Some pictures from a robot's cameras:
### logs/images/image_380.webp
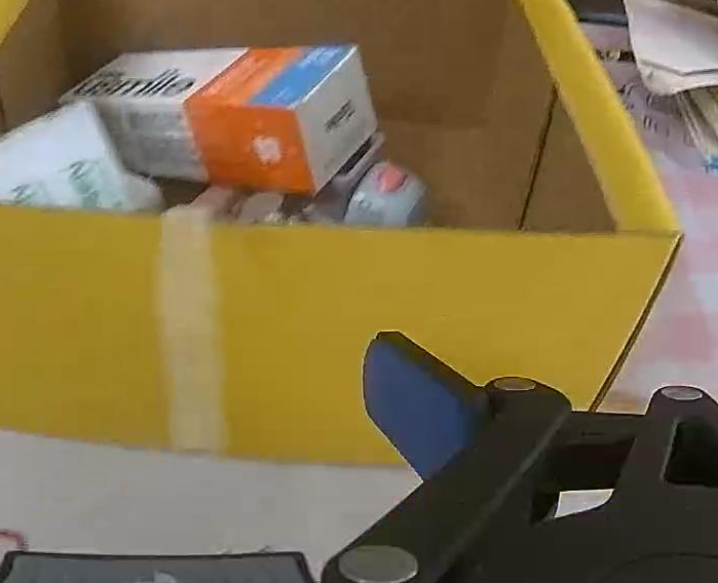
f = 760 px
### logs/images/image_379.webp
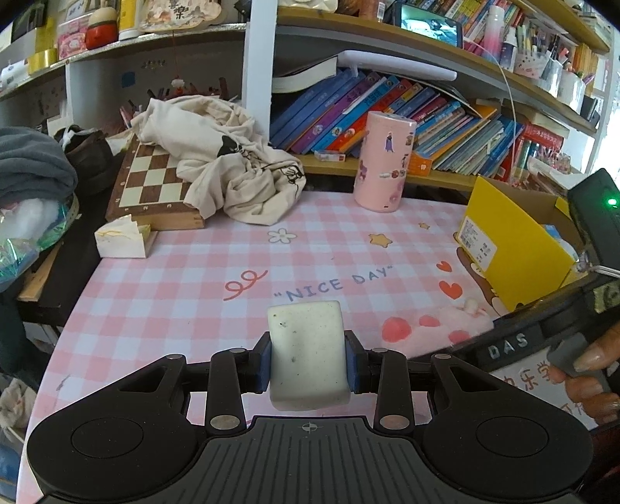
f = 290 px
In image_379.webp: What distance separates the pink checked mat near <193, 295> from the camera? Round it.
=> Approximately 29 centimetres
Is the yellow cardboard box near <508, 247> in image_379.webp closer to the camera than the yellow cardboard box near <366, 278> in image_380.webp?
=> No
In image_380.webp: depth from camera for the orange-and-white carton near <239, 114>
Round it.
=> Approximately 29 centimetres
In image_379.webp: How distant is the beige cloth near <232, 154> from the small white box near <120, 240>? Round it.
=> Approximately 19 centimetres
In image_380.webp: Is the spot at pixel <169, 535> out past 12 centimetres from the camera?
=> Yes
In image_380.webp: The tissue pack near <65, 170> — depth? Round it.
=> Approximately 22 centimetres
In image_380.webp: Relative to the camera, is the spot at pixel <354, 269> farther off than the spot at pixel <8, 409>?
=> No
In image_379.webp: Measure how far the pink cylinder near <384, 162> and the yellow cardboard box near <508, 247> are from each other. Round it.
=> Approximately 23 centimetres
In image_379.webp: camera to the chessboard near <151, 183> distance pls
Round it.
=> Approximately 36 centimetres
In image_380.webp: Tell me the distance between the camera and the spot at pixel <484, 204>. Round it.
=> Approximately 38 centimetres
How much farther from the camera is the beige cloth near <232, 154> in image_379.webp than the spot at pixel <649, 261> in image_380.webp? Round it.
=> 17 centimetres
